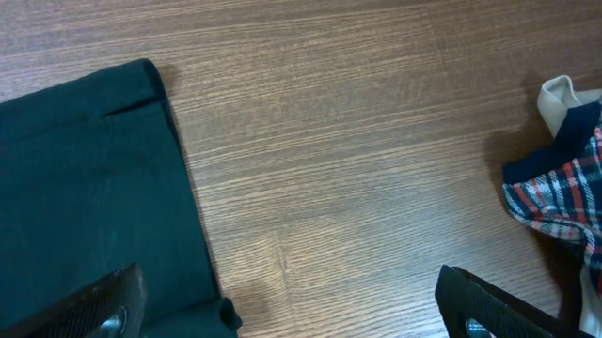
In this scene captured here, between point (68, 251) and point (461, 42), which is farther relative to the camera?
point (461, 42)

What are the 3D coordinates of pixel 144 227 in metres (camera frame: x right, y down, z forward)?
(-0.113, 0.044, 0.223)

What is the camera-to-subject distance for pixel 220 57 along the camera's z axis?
0.796 ft

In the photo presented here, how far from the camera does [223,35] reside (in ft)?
0.803

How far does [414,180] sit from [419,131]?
4.0cm

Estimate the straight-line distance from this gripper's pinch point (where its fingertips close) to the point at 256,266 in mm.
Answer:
140

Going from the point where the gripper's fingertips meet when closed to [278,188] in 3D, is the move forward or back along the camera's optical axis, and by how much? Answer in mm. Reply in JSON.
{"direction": "forward", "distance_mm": 139}

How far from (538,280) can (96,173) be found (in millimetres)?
349

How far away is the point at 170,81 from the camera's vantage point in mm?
238

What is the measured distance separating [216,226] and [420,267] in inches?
6.23

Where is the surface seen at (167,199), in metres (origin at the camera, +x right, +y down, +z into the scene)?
(-0.097, 0.024, 0.226)

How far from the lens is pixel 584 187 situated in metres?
0.204

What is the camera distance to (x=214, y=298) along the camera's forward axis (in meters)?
0.220

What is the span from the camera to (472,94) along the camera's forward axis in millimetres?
251

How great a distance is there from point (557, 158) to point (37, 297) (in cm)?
38.6

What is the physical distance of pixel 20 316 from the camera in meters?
0.212

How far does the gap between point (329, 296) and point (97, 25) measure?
278 mm

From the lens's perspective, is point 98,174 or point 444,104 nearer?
point 98,174

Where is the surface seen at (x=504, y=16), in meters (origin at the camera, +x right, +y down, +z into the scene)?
(0.179, -0.131, 0.261)

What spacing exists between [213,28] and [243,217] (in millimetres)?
153

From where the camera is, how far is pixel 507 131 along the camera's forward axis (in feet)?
0.818

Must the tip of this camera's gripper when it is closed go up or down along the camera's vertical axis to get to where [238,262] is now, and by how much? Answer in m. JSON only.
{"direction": "down", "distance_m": 0.035}

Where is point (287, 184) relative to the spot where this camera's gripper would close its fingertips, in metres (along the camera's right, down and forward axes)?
(-0.008, -0.022, 0.139)

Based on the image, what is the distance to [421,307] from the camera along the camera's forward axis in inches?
9.03
